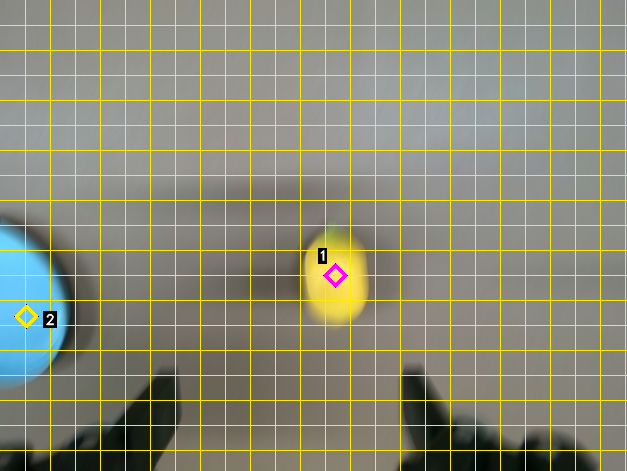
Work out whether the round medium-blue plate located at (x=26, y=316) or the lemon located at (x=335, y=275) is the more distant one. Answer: the round medium-blue plate
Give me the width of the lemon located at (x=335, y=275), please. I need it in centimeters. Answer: 5.8 cm
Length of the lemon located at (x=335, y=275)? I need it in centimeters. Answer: 9.2 cm
